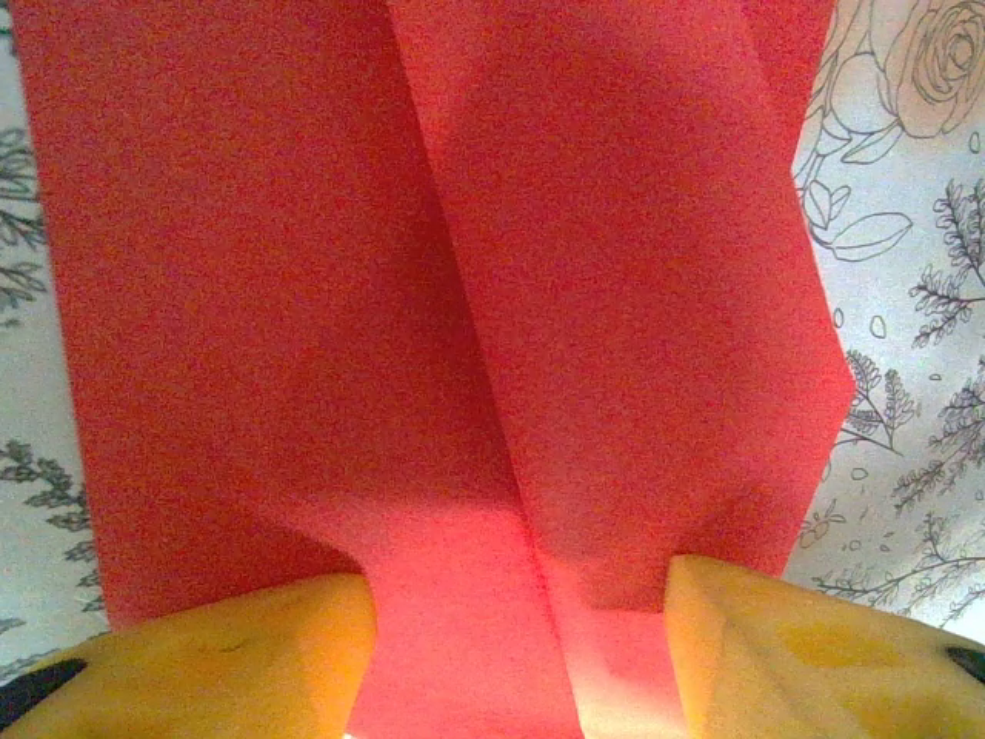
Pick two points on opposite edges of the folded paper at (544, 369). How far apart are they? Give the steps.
True size ≈ 10.8 cm
Edges: (70, 369), (847, 369)
Size in pixels = 847 − 70 = 777 px
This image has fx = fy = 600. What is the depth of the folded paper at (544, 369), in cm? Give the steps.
Depth = focal length × true size / size in pixels = 600 × 10.8 / 777 = 8.3 cm
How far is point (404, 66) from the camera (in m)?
0.067
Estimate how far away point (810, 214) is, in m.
0.100
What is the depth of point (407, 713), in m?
0.099
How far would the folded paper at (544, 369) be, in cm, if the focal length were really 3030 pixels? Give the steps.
Depth = focal length × true size / size in pixels = 3030 × 10.8 / 777 = 42.1 cm
